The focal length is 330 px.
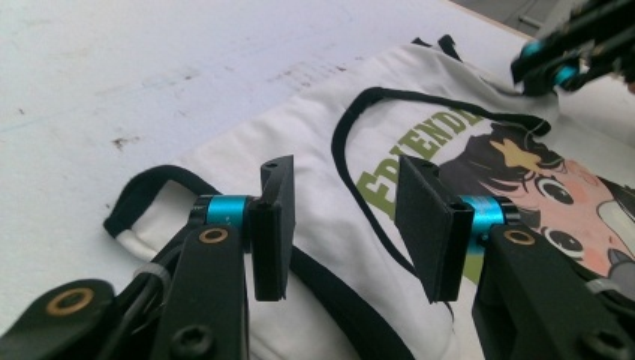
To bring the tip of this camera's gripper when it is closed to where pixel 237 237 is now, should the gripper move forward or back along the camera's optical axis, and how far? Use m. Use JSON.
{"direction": "back", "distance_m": 0.043}

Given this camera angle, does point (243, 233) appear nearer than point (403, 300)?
Yes

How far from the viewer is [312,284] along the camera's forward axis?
12.7 cm

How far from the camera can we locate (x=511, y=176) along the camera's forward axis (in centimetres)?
21.8

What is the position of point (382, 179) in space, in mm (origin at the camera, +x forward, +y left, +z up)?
(191, -39, 0)

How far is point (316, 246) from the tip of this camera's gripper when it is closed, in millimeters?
39

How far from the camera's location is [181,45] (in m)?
0.260

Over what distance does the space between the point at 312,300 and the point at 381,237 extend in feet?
0.159

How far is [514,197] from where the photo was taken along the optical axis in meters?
0.204

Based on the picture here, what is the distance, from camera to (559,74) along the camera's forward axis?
248 mm

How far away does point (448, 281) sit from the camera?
0.082 m

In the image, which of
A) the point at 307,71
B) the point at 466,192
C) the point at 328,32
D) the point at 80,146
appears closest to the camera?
the point at 80,146

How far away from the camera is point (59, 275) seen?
0.412 ft

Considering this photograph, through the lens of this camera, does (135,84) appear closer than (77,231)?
No

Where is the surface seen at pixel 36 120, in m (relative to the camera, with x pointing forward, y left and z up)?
(0.176, 0.153, 0.032)

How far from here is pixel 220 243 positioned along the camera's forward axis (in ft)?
0.223

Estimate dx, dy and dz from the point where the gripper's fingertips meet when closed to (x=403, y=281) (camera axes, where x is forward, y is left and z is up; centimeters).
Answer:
(2.7, -2.7, -3.7)

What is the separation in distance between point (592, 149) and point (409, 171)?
26.3cm

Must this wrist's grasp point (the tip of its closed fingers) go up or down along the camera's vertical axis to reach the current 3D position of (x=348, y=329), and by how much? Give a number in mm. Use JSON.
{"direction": "down", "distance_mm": 46}

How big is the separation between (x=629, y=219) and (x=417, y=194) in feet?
0.680

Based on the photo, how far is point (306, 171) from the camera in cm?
17.4

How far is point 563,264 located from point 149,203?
0.148 meters

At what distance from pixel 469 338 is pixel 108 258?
156 millimetres

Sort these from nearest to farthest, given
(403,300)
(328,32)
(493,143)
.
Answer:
1. (403,300)
2. (493,143)
3. (328,32)

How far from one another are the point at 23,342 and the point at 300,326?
98 millimetres

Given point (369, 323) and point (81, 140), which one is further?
point (81, 140)

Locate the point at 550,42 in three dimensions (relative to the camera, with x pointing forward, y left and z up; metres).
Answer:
(0.260, -0.190, 0.110)
